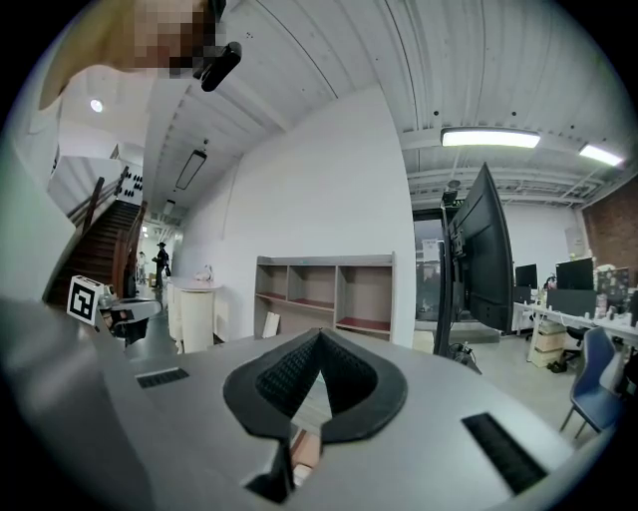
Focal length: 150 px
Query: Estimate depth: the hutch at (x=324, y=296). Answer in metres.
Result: 0.856
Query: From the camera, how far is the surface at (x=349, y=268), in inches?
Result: 31.5
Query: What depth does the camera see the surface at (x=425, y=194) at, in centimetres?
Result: 260.2
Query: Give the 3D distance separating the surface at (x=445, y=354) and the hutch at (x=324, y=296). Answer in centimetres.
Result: 93.7
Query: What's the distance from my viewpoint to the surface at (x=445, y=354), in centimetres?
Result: 73.3
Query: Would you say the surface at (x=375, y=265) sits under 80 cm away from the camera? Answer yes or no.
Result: yes
